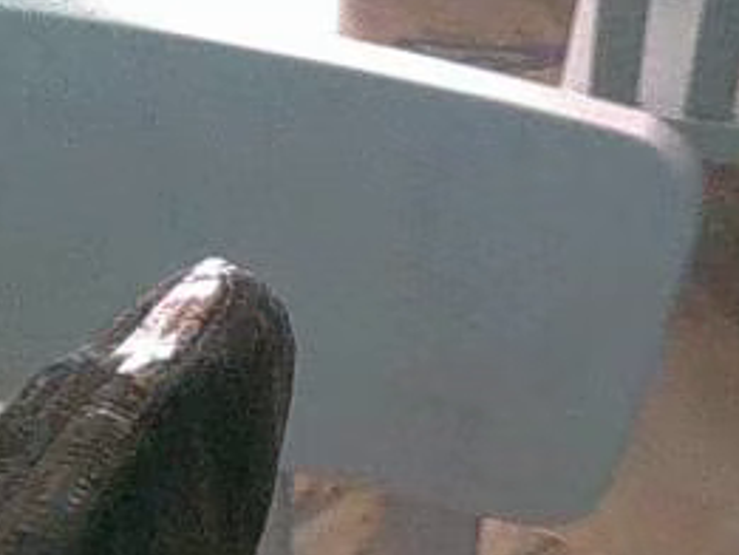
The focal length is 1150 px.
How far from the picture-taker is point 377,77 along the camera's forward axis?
17.03 inches

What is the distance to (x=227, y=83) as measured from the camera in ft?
1.492

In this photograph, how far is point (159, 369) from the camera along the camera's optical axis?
0.263 feet

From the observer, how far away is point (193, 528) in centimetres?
8.2

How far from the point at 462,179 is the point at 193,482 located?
0.361 m

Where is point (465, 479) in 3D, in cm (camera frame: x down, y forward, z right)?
(8.7, 50.0, 4.3)

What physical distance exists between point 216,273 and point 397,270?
1.204ft

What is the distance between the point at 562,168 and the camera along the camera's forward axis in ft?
1.383

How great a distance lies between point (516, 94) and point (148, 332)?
0.357 metres

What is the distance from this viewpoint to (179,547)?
0.080 meters

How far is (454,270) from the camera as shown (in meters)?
0.454

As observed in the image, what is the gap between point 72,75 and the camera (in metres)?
0.476

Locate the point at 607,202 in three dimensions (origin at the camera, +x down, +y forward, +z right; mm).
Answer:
(-29, 421, 89)

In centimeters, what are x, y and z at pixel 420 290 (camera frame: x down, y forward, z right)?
(0.4, 46.3, 2.2)

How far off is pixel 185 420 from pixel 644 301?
37.1 centimetres

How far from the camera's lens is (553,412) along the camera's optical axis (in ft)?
1.538
